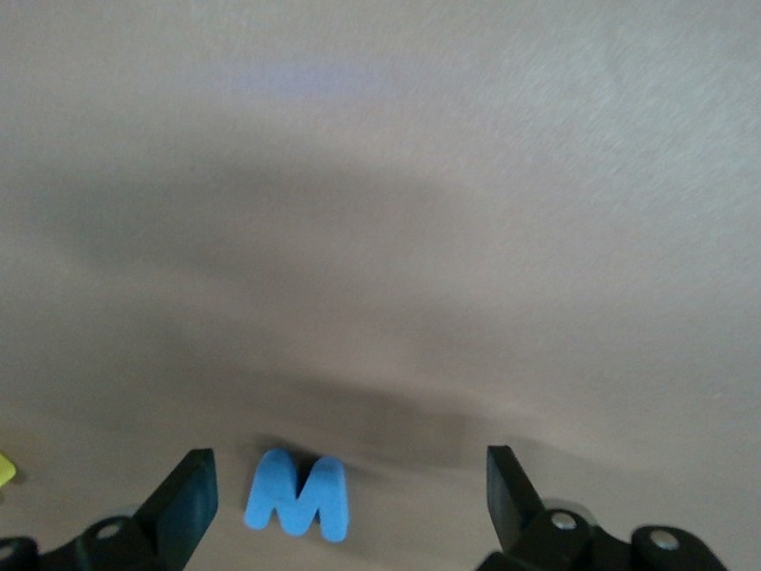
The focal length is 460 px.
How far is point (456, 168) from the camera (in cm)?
13.8
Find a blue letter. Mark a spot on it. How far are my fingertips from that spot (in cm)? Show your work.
Where the fingertips would meet: at (353, 454), depth ≈ 16.4 cm
Blue letter: at (324, 499), depth ≈ 16.0 cm
Ahead = object depth − fingertip depth = 16.0 − 16.4 = -0.4 cm
Right of the fingertips ≈ -1.0 cm
Down from the fingertips ≈ 1.4 cm
Straight-line distance = √(ahead² + right² + down²) = √((-0.4)² + (-1.0)² + 1.4²) = 1.8 cm
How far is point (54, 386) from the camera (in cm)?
17.2
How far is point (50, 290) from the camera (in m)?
0.161
